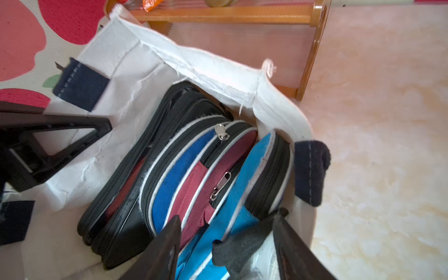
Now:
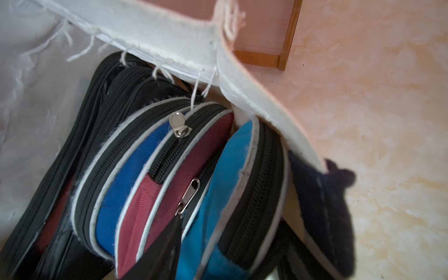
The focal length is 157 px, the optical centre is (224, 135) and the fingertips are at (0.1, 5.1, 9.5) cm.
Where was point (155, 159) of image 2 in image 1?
[205, 152]
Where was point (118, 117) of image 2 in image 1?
[178, 124]
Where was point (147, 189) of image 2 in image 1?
[198, 170]
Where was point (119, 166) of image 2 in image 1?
[178, 155]
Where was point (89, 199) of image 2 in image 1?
[156, 175]
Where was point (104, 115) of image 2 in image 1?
[169, 121]
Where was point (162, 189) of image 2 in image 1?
[208, 172]
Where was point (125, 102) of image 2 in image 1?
[183, 114]
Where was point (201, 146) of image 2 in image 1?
[234, 149]
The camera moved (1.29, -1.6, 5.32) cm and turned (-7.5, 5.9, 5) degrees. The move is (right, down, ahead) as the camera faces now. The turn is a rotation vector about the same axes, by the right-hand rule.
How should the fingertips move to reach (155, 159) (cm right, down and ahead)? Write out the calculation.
In image 1: (205, 152)
Lens distortion: small
Corrected for the turn = (205, 152) rotated by (7.5, -5.9, -5) degrees = (189, 134)
Parallax in x = 189 − 155 = 34 px
Pixels from centre = 189 − 224 = -35 px
Depth = (focal length × move right − pixels from centre × move ahead) / parallax = (157 × 1.29 − (-35) × 5.32) / 34 = (202.53 − (-186.2)) / 34 = 388.73 / 34 = 11.4 cm
Right of the camera = (x − centre x) × depth / focal length = (155 − 224) × 11.4 / 157 = -5.0 cm
Down from the camera = (y − centre y) × depth / focal length = (159 − 135) × 11.4 / 157 = 1.7 cm
From the fingertips = (right, down, depth) − fingertips = (-5.0, 1.7, 11.4) − (0.1, 5.1, 9.5) = (-5.1, -3.4, 1.9) cm
If I closed now, would that point be between the fingertips? no
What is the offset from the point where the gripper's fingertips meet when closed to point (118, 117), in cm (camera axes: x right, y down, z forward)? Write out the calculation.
In image 1: (178, 124)
Lens distortion: small
Corrected for the turn = (178, 124) rotated by (7.5, -5.9, -5) degrees = (157, 107)
Parallax in x = 157 − 118 = 39 px
Pixels from centre = 157 − 224 = -67 px
Depth = (focal length × move right − pixels from centre × move ahead) / parallax = (157 × 1.29 − (-67) × 5.32) / 39 = (202.53 − (-356.44)) / 39 = 558.97 / 39 = 14.3 cm
Right of the camera = (x − centre x) × depth / focal length = (118 − 224) × 14.3 / 157 = -9.7 cm
Down from the camera = (y − centre y) × depth / focal length = (117 − 135) × 14.3 / 157 = -1.6 cm
From the fingertips = (right, down, depth) − fingertips = (-9.7, -1.6, 14.3) − (0.1, 5.1, 9.5) = (-9.8, -6.7, 4.8) cm
If I closed now, would that point be between the fingertips? no
